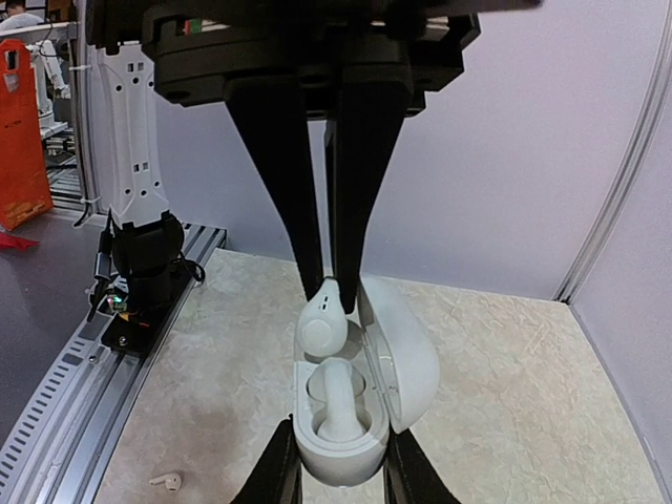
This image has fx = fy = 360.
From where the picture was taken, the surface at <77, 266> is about 48.1 centimetres away.
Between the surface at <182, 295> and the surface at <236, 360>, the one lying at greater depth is the surface at <182, 295>.
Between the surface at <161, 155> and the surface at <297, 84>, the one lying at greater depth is the surface at <161, 155>.
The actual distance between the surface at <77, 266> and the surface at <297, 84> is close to 58.1 centimetres.
